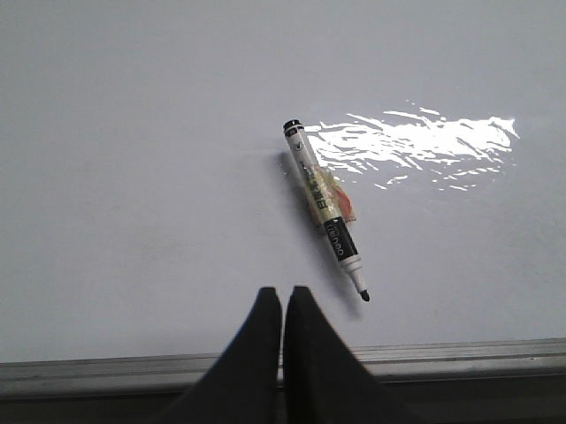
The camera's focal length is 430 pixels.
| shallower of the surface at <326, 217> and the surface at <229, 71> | the surface at <326, 217> |
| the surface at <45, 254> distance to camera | 296 millimetres |
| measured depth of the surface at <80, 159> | 324 millimetres |
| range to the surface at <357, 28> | 384 millimetres |
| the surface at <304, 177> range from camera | 299 millimetres |
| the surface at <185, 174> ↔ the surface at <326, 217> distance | 111 millimetres |
